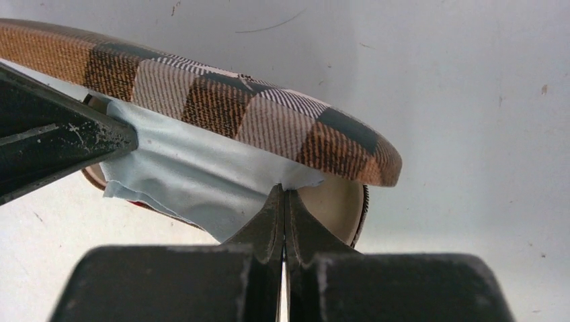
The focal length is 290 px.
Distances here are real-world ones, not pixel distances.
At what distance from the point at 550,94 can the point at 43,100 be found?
21.6cm

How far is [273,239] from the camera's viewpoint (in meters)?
0.083

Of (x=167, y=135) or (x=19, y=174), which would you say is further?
(x=167, y=135)

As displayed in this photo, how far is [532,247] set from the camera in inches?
5.29

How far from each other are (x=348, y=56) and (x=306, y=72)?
0.021m

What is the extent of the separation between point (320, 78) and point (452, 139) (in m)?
0.068

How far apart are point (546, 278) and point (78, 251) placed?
276 millimetres

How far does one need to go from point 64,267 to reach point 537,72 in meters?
0.301

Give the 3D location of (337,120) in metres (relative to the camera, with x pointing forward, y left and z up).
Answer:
(0.087, -0.015, 0.012)

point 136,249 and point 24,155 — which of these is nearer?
point 136,249

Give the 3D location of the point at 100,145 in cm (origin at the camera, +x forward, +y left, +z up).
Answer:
(14.5, 9.5, 0.8)

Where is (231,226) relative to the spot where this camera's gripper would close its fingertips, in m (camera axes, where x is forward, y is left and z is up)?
(0.003, 0.028, -0.017)

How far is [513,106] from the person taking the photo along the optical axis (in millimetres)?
126

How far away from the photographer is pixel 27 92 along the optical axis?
0.116 meters

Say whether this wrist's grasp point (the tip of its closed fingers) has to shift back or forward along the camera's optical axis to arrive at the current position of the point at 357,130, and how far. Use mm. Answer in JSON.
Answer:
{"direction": "back", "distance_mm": 63}

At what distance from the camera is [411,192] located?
5.61 inches

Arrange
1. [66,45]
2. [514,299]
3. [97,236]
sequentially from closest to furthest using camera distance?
[66,45], [514,299], [97,236]

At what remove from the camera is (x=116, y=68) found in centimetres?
8.4

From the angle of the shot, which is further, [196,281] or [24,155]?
[24,155]

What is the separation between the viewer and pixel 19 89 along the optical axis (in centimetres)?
11.4

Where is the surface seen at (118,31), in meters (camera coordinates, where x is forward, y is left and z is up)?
(0.163, 0.096, 0.074)

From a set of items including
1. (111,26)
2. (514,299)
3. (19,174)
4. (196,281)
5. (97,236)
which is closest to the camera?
(196,281)

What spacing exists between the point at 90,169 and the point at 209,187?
74 millimetres

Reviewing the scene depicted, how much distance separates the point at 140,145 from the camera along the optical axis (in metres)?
0.159

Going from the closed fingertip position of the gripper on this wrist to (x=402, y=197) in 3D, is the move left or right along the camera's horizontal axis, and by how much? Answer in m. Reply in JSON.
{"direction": "right", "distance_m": 0.059}

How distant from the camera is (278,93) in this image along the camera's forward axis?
0.089m

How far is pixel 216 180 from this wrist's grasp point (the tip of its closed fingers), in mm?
36
